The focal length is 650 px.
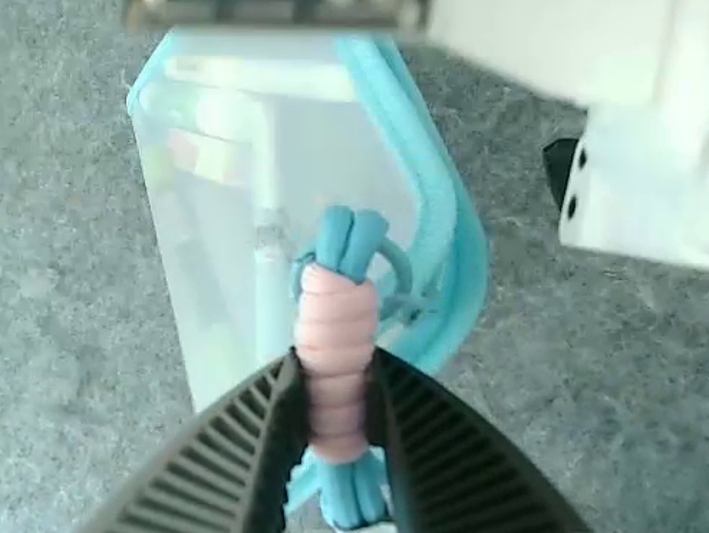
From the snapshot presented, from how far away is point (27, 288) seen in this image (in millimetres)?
345

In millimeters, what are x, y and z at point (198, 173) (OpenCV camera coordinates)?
(-73, -43, 308)

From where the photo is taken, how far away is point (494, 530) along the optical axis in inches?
3.23

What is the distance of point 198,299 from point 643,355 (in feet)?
0.657

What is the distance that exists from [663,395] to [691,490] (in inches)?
1.53

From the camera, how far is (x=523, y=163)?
0.886ft

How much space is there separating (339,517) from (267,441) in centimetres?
3.6

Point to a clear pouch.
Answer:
(208, 243)

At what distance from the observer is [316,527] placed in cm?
29.7

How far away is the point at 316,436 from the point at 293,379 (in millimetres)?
13

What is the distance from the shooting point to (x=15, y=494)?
0.346 m

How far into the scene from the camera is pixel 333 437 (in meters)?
0.123

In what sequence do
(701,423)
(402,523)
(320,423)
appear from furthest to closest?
(701,423)
(320,423)
(402,523)

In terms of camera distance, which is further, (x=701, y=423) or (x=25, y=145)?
(x=25, y=145)

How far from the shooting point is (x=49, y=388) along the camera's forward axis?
34.1cm

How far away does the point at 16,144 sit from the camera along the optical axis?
34.9 cm

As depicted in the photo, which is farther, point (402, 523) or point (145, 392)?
point (145, 392)

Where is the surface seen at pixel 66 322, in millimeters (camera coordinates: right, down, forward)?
(-147, 29, 338)
